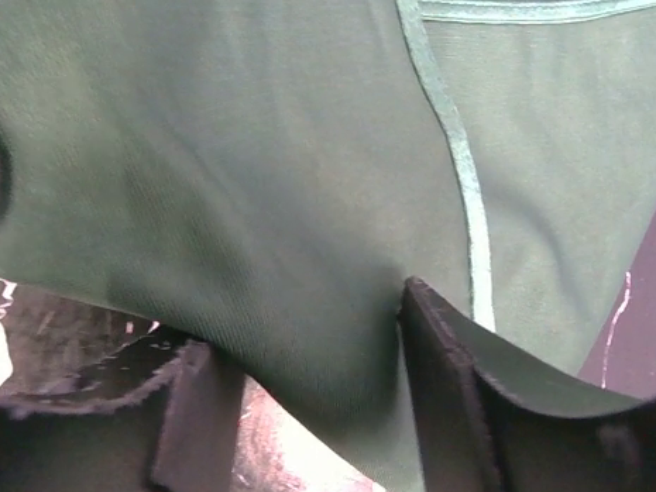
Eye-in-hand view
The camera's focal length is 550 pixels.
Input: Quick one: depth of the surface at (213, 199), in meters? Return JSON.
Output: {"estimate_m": 0.146}
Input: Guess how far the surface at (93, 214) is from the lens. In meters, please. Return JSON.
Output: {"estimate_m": 0.134}
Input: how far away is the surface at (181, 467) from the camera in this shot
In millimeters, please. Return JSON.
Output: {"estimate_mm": 82}
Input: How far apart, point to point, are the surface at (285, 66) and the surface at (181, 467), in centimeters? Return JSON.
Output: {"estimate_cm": 11.1}
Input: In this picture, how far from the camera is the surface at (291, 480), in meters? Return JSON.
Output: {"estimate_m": 0.170}
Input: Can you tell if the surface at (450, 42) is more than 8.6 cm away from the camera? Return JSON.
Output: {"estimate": true}
